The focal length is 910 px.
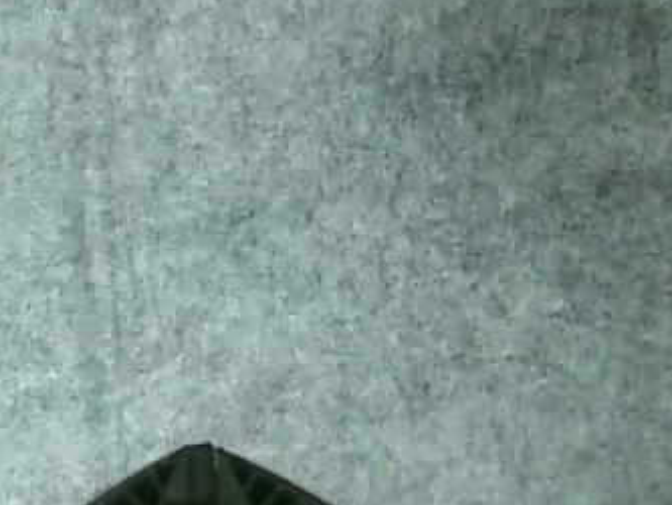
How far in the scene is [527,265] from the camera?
0.777 ft

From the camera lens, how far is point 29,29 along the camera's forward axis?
0.754 feet

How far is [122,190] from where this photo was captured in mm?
234

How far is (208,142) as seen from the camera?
23.3cm

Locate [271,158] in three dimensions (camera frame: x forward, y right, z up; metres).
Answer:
(0.233, -0.017, 0.024)

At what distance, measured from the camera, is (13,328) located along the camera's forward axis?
0.24m

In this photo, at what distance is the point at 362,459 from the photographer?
24.0 cm

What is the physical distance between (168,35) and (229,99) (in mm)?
22

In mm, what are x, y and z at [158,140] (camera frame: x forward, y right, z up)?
(233, -45, 29)

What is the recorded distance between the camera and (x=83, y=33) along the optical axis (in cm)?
23.0

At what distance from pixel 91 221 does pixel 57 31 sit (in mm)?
48

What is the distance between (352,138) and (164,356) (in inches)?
2.95

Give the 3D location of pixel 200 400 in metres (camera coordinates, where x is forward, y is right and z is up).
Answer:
(0.239, -0.036, -0.039)

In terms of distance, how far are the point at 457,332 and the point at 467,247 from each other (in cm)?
2.2

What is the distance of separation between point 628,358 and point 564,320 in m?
0.02

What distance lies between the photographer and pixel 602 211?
235mm

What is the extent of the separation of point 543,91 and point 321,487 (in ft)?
0.38

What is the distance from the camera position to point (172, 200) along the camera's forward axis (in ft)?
0.77
